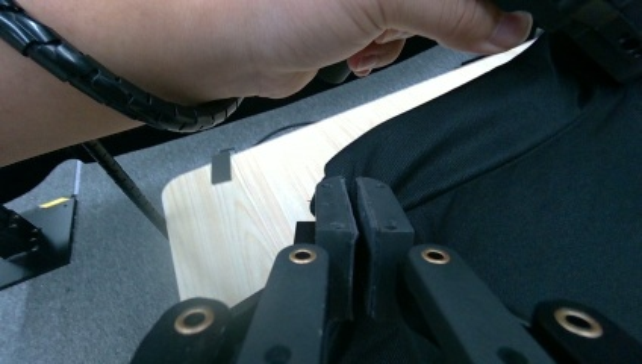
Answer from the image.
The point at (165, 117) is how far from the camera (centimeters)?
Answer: 14.3 centimeters.
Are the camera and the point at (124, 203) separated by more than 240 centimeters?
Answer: No.
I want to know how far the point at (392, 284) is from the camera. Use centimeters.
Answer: 7.8 centimeters.
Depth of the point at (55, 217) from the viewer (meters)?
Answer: 1.200 meters.
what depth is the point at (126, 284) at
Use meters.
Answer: 1.001 meters.
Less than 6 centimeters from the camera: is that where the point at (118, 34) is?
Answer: No.
